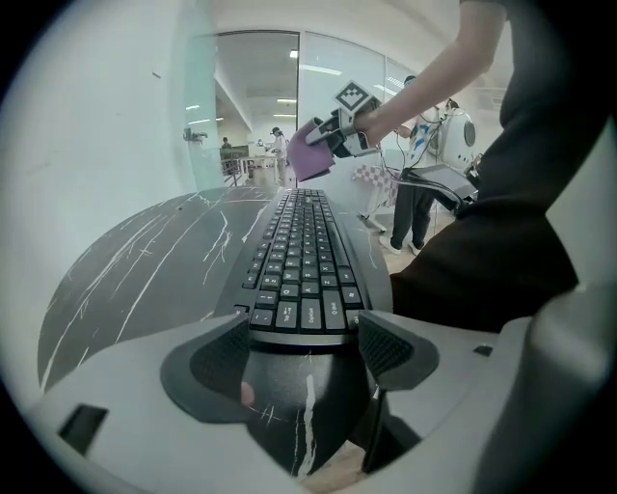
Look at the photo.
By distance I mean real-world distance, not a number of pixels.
Length of the straight line joining point 248,268 and point 333,338? -> 106 mm
Length of the straight line joining point 321,266 and point 384,336? -> 103 mm
Length of the straight line joining point 210,214 and point 341,336? -> 377 mm
Looking at this photo, what's the depth of point 210,214? -> 319 mm
Compare the depth of point 384,336 and point 333,338. Which is farther? -> point 333,338
